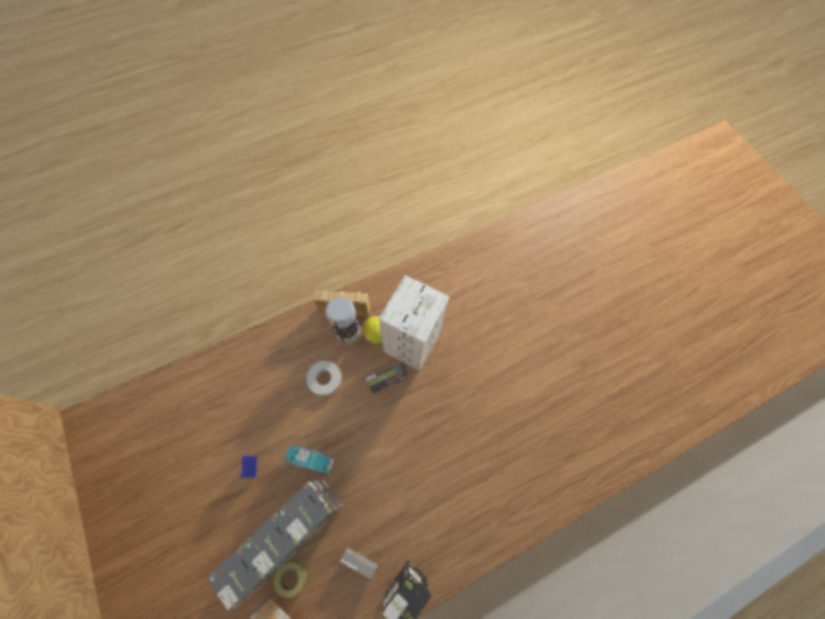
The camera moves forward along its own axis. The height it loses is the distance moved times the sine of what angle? about 68°
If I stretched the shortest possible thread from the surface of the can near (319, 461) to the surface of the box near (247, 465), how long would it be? about 0.064 m
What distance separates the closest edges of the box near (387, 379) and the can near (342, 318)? about 0.093 m
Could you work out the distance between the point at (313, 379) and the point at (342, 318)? about 0.161 m
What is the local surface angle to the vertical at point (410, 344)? about 1°
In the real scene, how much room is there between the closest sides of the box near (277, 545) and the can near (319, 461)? about 0.012 m
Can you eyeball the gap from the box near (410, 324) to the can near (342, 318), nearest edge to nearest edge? about 0.063 m
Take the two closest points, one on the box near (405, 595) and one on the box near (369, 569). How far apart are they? about 0.033 m
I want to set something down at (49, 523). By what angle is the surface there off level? about 90°
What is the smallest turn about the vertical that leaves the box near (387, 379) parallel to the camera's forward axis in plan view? about 62°
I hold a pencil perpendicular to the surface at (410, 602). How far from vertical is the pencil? about 0°
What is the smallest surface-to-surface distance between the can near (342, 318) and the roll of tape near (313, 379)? about 0.052 m
